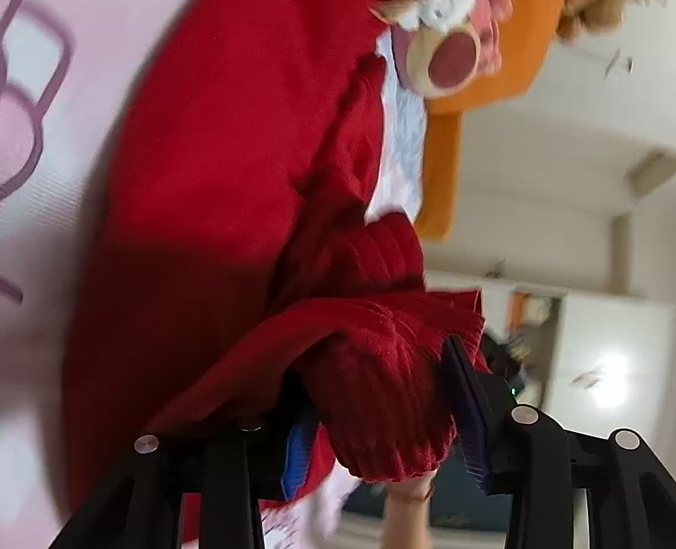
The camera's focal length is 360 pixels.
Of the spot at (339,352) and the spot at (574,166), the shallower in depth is the spot at (339,352).
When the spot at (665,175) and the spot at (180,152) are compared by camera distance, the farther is the spot at (665,175).
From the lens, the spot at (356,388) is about 10.0 cm away.
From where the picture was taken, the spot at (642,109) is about 103.0 cm away.
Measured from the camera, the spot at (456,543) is 250.7 cm away.
